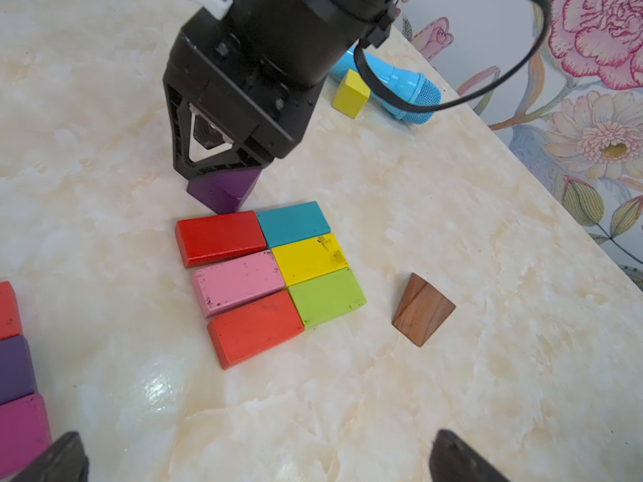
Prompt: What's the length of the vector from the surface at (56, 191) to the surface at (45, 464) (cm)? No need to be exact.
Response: Estimated: 20 centimeters.

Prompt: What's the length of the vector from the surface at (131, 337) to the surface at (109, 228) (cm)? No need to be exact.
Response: Estimated: 7 centimeters.

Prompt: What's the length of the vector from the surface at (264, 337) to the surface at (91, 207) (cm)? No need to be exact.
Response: Estimated: 14 centimeters.

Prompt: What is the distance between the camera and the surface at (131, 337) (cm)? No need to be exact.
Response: Around 20 centimeters.

